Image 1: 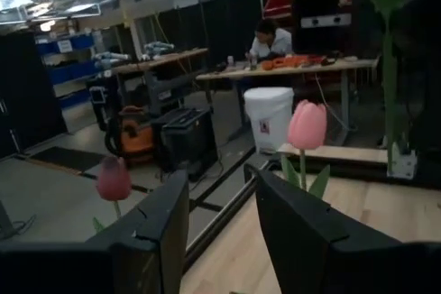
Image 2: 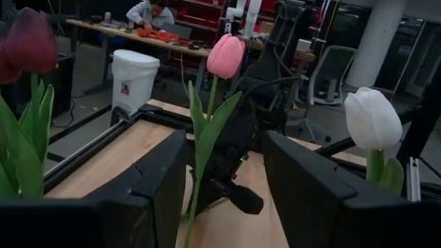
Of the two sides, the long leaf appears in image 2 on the left.
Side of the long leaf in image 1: right.
